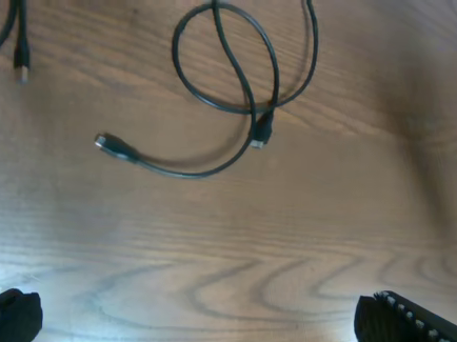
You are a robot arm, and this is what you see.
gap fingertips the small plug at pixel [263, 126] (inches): 13.9
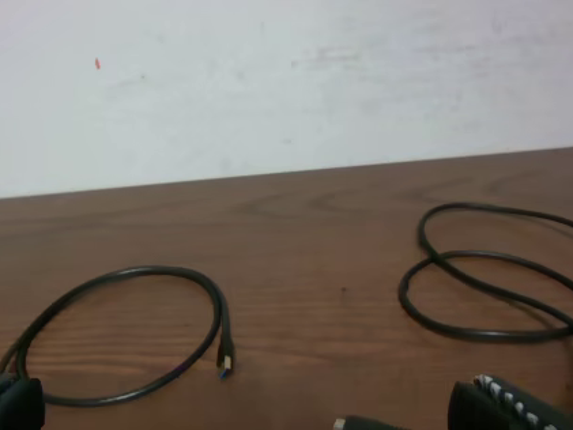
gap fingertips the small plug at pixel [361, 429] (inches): 8.0
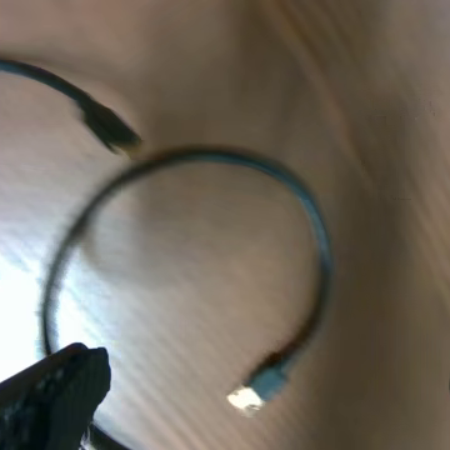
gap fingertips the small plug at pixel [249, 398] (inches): 6.6
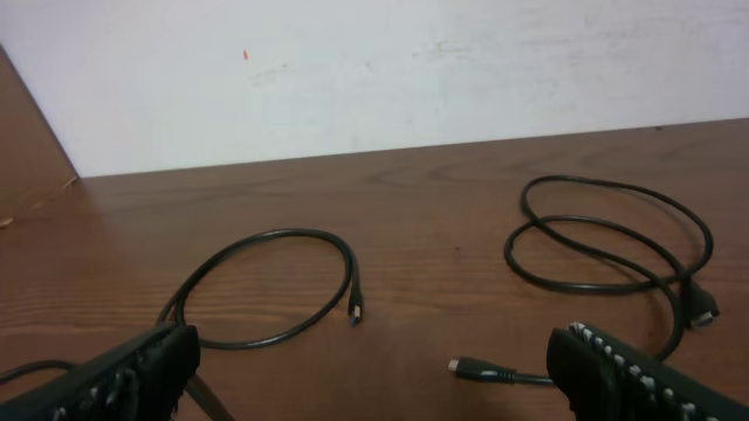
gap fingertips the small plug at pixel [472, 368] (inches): 8.0
